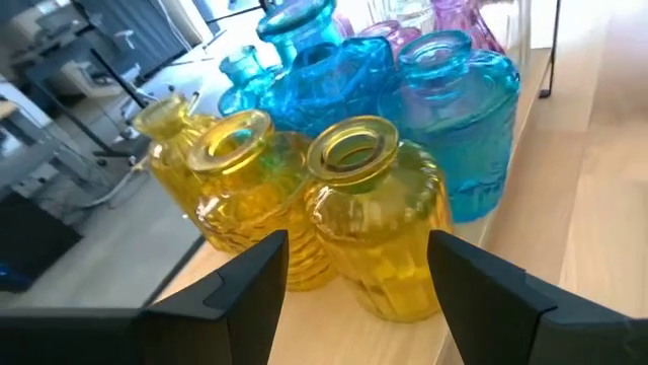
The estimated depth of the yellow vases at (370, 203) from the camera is 0.12 m.
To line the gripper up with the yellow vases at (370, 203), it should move 0.01 m to the right and 0.01 m up.
